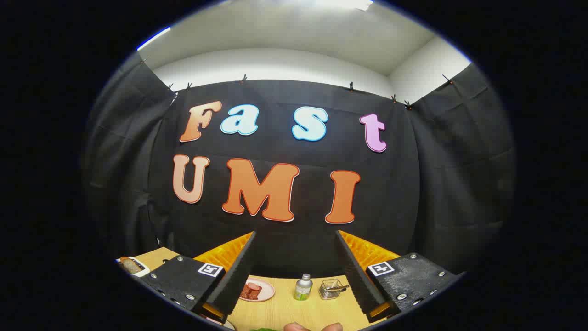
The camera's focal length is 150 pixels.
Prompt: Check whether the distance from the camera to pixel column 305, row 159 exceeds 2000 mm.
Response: no

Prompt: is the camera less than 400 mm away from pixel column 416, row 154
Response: no

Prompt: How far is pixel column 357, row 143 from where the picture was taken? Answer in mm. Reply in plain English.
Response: The distance between the lens and pixel column 357, row 143 is 822 mm.

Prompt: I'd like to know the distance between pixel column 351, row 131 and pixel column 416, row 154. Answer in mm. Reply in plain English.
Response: Pixel column 416, row 154 lies at a distance from pixel column 351, row 131 of about 532 mm.

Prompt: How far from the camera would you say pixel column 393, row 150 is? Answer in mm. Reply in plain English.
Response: Pixel column 393, row 150 appears at a camera distance of 828 mm.

